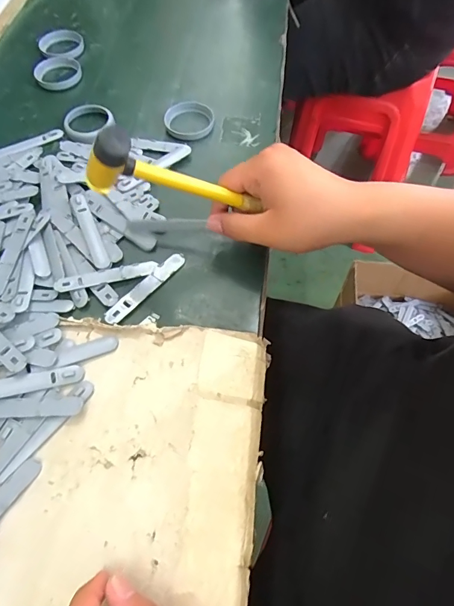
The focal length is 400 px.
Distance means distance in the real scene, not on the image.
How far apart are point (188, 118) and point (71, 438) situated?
38.0cm

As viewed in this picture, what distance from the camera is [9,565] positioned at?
268 millimetres

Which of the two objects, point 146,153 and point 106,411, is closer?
point 106,411

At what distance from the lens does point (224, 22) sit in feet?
1.938

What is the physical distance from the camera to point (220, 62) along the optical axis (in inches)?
21.66

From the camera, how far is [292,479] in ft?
1.381

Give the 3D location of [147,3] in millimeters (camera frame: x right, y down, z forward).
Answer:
(-122, -459, 610)

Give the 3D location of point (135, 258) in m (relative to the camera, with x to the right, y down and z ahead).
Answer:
(-0.090, -0.043, 0.391)

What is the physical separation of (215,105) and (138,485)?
0.446 m

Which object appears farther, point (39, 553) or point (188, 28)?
point (188, 28)

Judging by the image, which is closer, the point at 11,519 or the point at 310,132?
the point at 11,519

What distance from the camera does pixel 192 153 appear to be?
455mm

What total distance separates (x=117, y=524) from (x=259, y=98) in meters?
0.488

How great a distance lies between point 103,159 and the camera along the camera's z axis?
0.277m

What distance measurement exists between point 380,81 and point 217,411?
80.8 centimetres

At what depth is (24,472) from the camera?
29.4 cm

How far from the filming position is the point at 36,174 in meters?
0.434

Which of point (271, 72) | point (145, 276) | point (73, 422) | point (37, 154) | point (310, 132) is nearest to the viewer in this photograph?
point (73, 422)

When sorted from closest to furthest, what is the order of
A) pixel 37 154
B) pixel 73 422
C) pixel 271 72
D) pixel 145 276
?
pixel 73 422 < pixel 145 276 < pixel 37 154 < pixel 271 72

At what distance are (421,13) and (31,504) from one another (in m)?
0.967

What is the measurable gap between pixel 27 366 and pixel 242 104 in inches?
15.46

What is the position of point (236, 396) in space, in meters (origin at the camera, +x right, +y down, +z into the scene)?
(0.008, 0.076, 0.324)

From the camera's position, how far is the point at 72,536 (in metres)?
0.277
